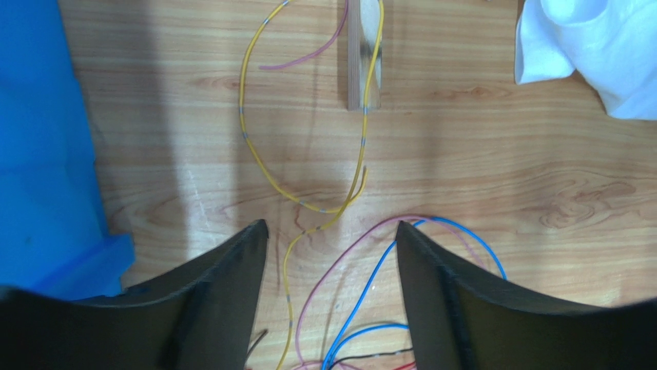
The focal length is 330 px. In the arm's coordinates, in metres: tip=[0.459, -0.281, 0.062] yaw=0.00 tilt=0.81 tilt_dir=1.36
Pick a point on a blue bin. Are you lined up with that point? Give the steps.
Blue bin: at (64, 261)
Spot straight below the gripper: (315, 213)
Error right in the image: about -0.102 m
Error up in the image: about -0.007 m
Image right, in the arm's axes = (cos(yaw), sin(yaw)) = (cos(0.00), sin(0.00)) = (1.000, 0.000)
Image up, in the arm's axes = (-sin(yaw), cos(yaw)) = (0.000, 1.000)
Move = error right * image right + error up * image up = -0.102 * (1.000, 0.000) + (-0.007) * (0.000, 1.000) = (-0.102, -0.007) m
New position = tip + move = (0.459, -0.281) + (-0.102, -0.007) = (0.357, -0.288) m
Distance to move = sqrt((-0.102)^2 + (-0.007)^2) = 0.102 m
Lined up (within 0.02 m)? 0.102 >= 0.02, so no
